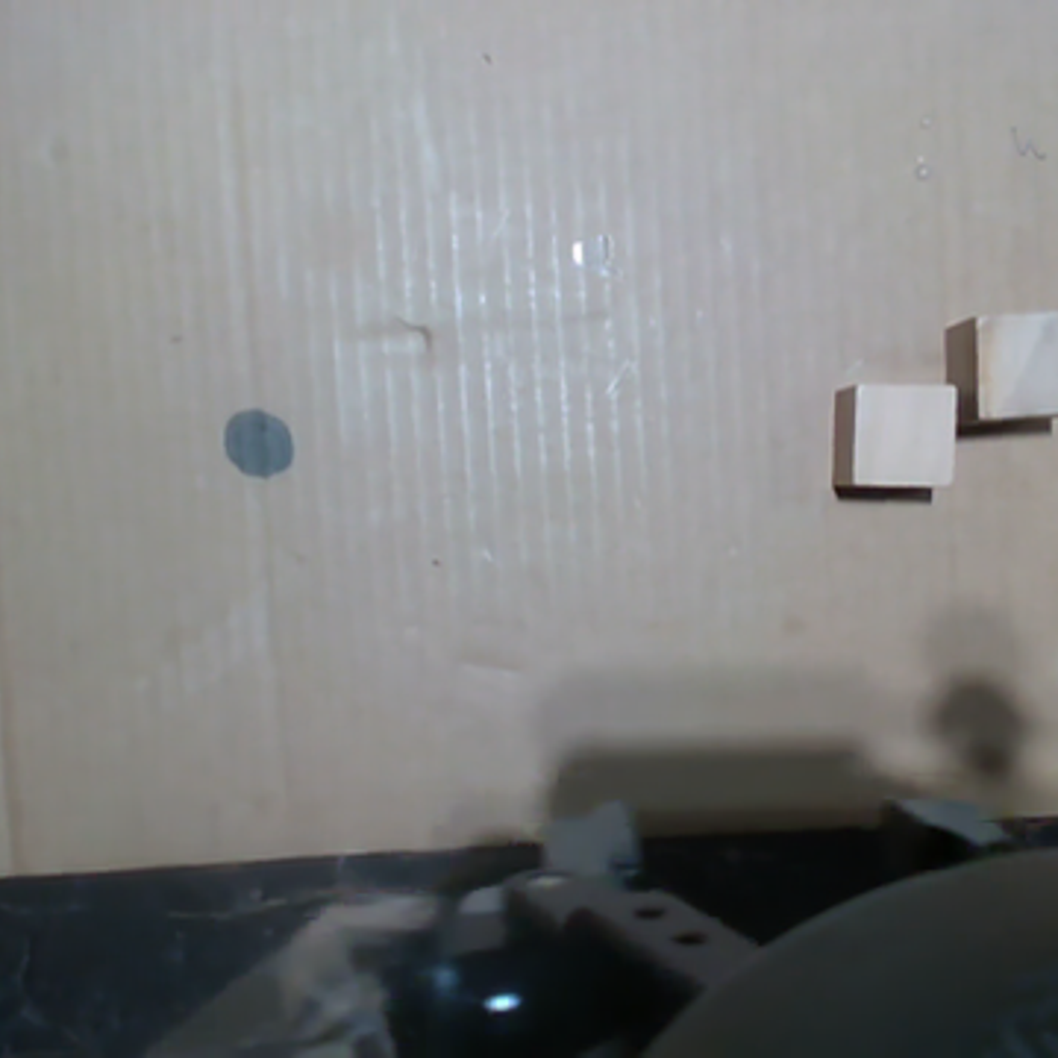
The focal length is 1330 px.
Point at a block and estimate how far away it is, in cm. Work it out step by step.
Position in the image: (897, 421)
Edges: (836, 437), (953, 437)
Size in pixels = 953 - 836 = 117 px
Real size ≈ 3.4 cm
Distance from the camera = focal length * real size / size in pixels = 1330 * 3.4 / 117 = 38.6 cm
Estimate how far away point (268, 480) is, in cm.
42.2
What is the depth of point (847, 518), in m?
0.422
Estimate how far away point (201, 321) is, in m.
0.420
